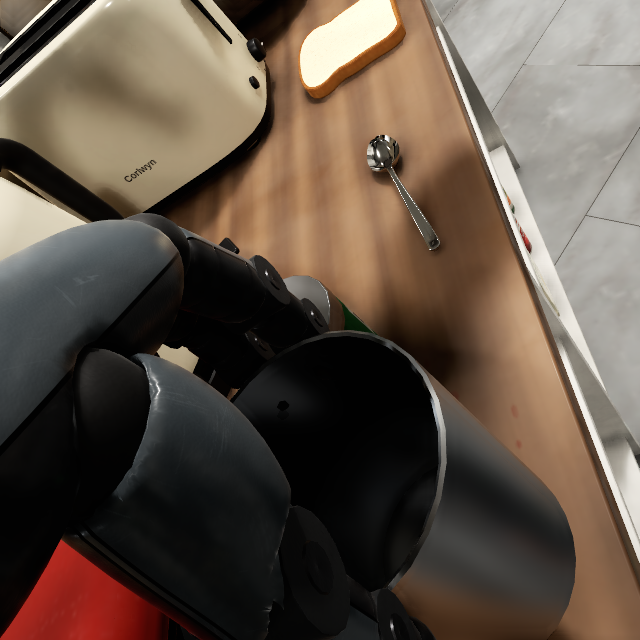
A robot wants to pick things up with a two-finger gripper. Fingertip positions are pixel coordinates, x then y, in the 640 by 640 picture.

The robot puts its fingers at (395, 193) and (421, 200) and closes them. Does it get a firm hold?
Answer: No

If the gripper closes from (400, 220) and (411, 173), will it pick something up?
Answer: No

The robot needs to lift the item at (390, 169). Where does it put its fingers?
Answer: [[392, 207], [424, 186]]

